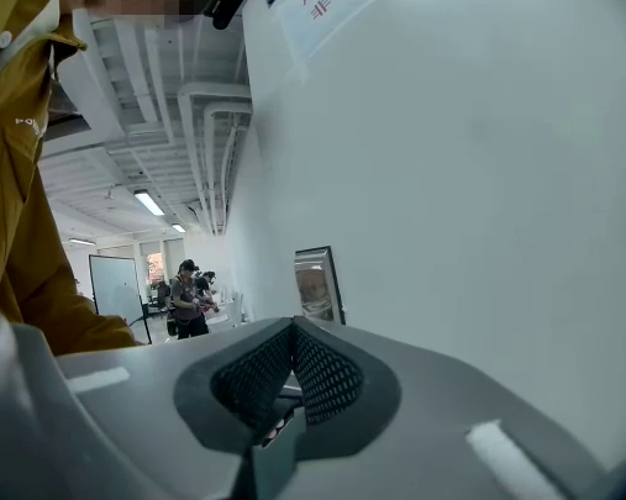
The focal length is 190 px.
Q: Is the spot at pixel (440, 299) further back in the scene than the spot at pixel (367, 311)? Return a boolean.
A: false
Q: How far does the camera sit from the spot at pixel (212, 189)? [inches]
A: 92.8 in
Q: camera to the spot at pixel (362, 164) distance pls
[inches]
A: 6.9 in
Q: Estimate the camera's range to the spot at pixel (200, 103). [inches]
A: 37.9 in
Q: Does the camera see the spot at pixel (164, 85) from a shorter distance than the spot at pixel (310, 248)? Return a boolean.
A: false
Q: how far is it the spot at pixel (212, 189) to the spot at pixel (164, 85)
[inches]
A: 63.9 in
